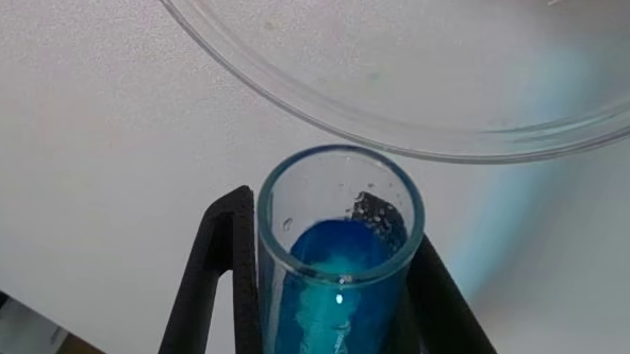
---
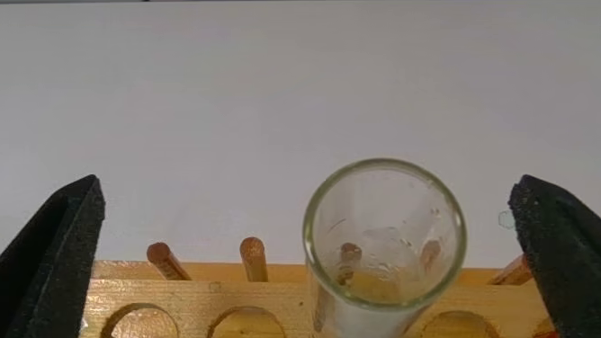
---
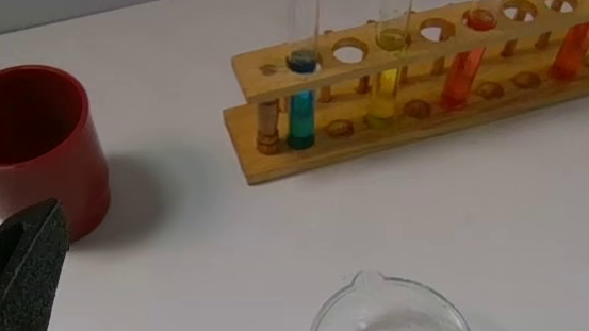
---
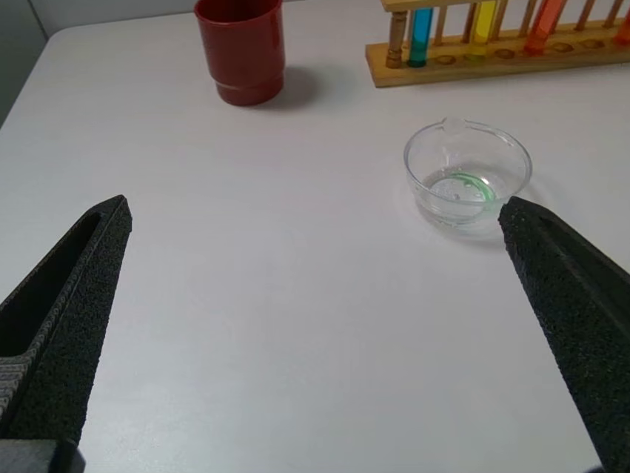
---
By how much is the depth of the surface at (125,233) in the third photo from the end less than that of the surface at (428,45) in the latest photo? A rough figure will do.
23 cm.
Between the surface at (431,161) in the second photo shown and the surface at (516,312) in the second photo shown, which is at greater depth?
The surface at (431,161) in the second photo shown.
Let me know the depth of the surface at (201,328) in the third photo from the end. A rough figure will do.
Roughly 17 cm.
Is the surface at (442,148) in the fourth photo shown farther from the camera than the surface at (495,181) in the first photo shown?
Yep.
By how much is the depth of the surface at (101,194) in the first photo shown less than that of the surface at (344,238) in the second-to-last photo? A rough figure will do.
17 cm.
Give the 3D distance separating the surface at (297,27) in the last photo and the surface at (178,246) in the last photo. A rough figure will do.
Roughly 34 cm.
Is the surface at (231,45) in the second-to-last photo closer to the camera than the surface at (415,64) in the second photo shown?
Nope.
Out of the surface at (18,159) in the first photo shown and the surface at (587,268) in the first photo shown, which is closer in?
The surface at (587,268) in the first photo shown.
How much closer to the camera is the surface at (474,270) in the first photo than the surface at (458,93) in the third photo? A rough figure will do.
28 cm.
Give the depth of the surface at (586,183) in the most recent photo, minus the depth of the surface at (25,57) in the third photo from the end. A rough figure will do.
7 cm.
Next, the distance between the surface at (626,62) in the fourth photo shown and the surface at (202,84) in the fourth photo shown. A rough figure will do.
Roughly 43 cm.
